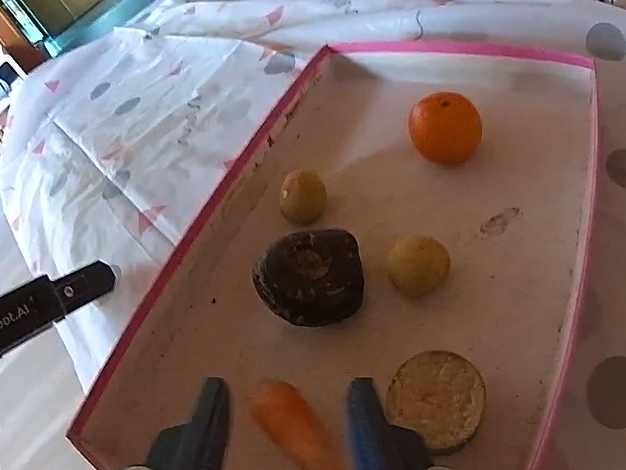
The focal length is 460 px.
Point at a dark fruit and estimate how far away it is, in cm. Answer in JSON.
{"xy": [307, 277], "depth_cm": 19.9}
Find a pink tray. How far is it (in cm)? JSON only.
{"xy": [513, 214], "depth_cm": 20.5}
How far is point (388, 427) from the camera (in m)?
0.094
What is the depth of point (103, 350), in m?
0.270
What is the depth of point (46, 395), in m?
1.018
